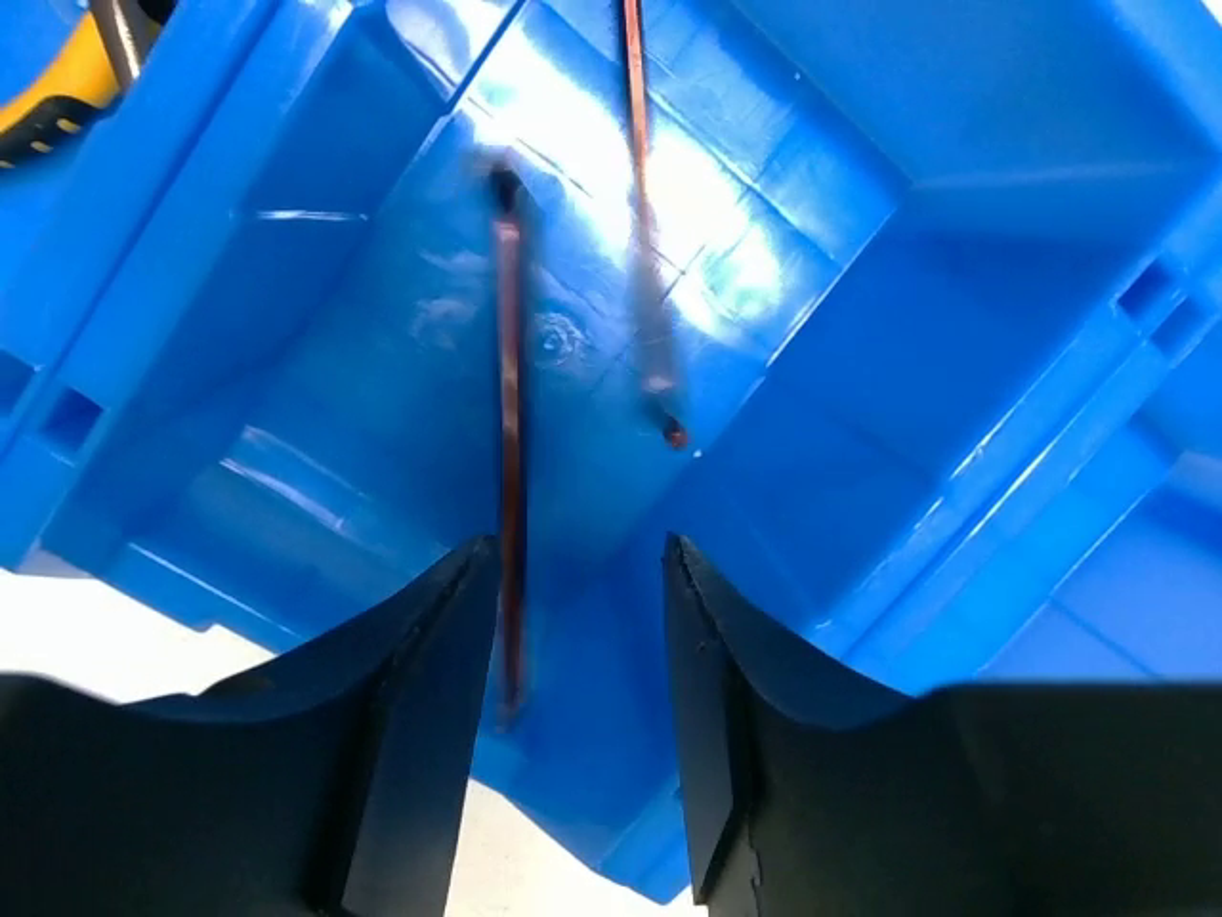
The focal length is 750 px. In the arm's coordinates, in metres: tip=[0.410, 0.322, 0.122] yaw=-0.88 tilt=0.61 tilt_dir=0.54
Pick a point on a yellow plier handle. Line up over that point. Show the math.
Yellow plier handle: pixel (58, 106)
Going straight down, the gripper lands at: (561, 432)
Offset right in the image ≈ -0.126 m
Offset up in the image ≈ 0.092 m
Image right, in the arm's axes = (cos(yaw), sin(yaw)) = (cos(-0.88), sin(-0.88)) = (0.637, -0.771)
Image up, in the arm's axes = (-sin(yaw), cos(yaw)) = (0.771, 0.637)
Move = offset right × image right + offset up × image up = -0.126 × (0.637, -0.771) + 0.092 × (0.771, 0.637) = (-0.009, 0.156) m
New position = tip + move = (0.410, 0.322) + (-0.009, 0.156) = (0.401, 0.478) m
Length of the move = √((-0.009)² + 0.156²) = 0.156 m
Lined up already (within 0.02 m)? 0.156 ≥ 0.02, so no
